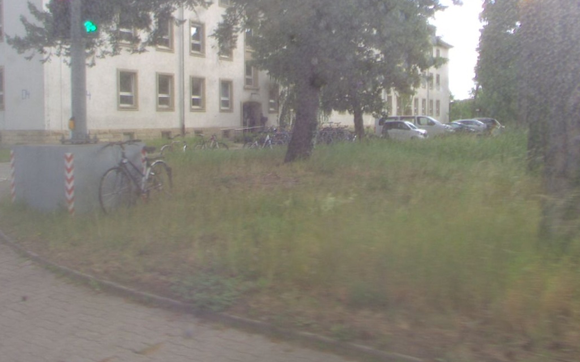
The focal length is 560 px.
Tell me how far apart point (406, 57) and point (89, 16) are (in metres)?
22.0

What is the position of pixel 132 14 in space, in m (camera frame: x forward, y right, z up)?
(12.87, -3.76, 3.82)

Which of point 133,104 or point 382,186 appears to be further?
point 133,104

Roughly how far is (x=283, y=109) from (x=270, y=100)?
1224 mm

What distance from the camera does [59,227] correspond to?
672cm

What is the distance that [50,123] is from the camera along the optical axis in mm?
26794

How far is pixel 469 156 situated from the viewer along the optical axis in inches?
597

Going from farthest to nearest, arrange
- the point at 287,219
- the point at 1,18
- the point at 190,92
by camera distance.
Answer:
the point at 190,92, the point at 1,18, the point at 287,219

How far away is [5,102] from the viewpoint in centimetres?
2830

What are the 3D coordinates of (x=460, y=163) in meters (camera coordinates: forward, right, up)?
(14.00, 4.23, 0.43)

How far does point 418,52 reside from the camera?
27.6m

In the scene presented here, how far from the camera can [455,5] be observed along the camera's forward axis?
12.6 meters

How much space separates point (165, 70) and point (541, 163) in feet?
88.2

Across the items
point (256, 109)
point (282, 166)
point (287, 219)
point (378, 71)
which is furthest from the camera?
point (256, 109)

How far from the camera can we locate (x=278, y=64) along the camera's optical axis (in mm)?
28829

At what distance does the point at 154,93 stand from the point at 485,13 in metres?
30.8

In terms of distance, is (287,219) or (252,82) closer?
(287,219)

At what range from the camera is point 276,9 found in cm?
782

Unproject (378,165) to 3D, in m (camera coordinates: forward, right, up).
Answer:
(12.49, 1.94, 0.34)

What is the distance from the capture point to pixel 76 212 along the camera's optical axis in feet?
24.6

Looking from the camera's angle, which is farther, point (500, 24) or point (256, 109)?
point (500, 24)

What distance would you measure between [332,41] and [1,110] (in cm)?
2311

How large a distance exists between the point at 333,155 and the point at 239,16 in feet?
17.5
